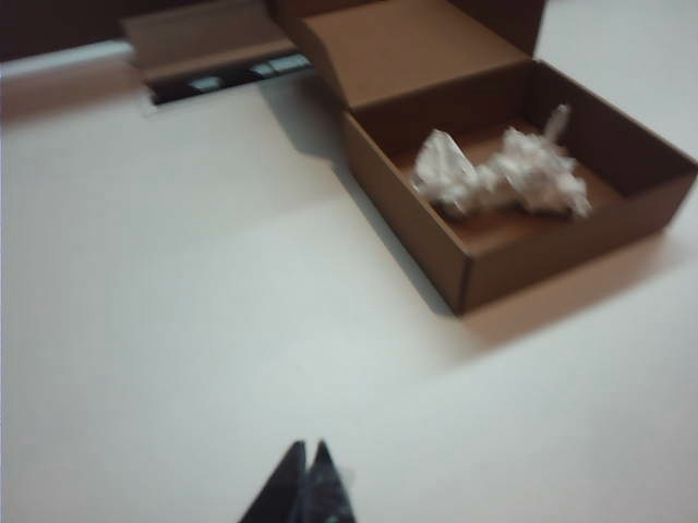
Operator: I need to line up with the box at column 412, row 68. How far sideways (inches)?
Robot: right: 2.2
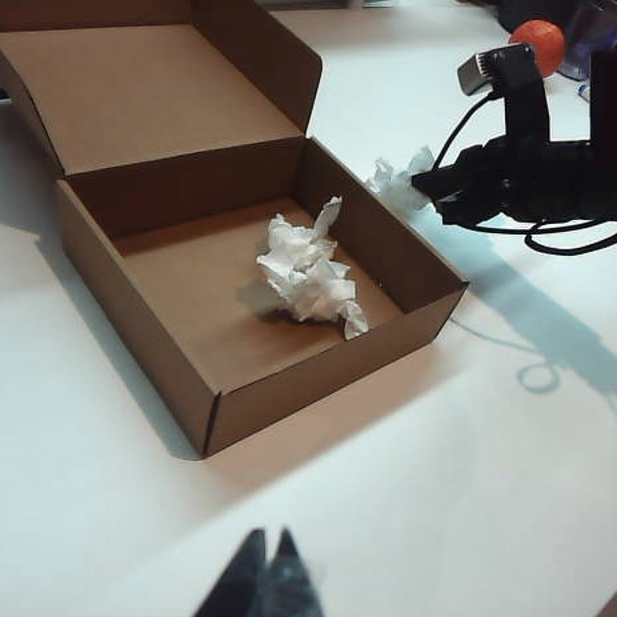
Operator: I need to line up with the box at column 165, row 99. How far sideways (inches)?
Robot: left: 4.8
